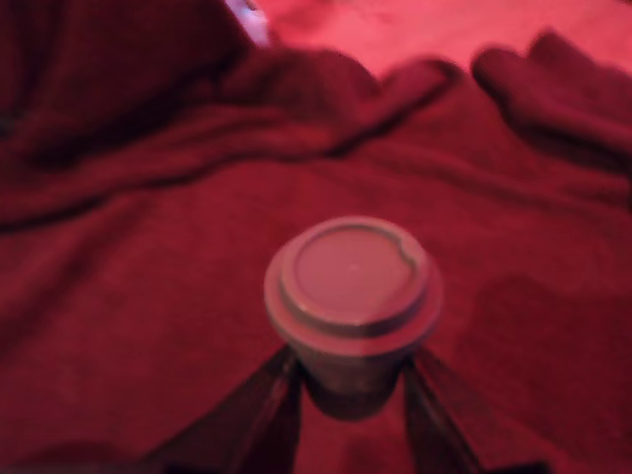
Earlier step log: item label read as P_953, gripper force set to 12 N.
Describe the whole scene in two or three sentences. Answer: A small lidded object that looks like a capsule or cup sits between two dark gripper fingers at the bottom of the view. Beneath and behind it is rumpled red fabric, with a brighter pinkish-red area at the top. The picture is blurry and has a strong red tint.
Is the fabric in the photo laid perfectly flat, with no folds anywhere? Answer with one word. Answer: No
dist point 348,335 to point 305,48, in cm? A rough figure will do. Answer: 28
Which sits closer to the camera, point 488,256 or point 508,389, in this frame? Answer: point 508,389
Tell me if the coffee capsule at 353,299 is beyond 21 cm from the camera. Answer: No.
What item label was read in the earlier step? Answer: P_953
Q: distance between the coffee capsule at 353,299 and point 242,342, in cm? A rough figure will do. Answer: 17
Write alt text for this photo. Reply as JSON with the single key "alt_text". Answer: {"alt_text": "Blurry view of a small round-topped object between dark gripper fingers above wrinkled red cloth"}
